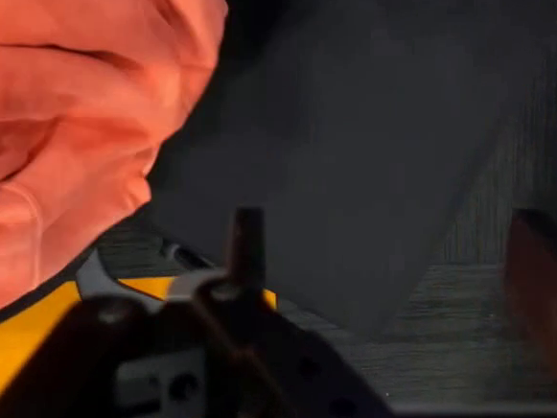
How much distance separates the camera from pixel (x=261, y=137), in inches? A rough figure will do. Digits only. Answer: 33
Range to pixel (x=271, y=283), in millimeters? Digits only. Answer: 889
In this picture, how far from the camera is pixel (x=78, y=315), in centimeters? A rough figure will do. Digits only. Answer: 12
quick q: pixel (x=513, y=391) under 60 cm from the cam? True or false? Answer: false
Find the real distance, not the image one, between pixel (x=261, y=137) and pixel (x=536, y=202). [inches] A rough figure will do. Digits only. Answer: 31
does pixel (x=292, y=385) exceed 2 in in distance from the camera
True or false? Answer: true
